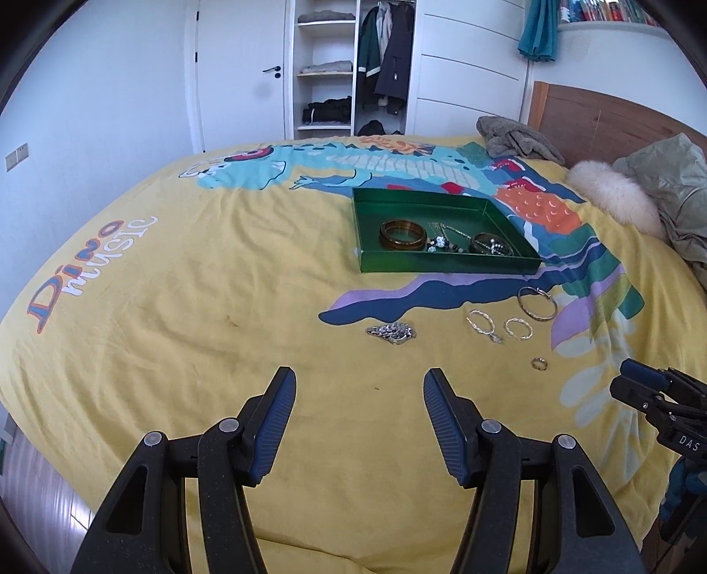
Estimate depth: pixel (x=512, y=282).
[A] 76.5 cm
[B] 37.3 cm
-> B
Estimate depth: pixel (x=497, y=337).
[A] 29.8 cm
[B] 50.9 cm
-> A
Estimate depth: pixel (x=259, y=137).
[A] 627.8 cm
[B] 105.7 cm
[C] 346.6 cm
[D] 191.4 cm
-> D
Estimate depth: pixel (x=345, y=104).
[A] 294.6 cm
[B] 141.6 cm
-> B
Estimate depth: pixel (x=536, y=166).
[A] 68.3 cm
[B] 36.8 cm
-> A
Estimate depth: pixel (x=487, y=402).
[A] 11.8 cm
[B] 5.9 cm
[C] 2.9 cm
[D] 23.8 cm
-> D
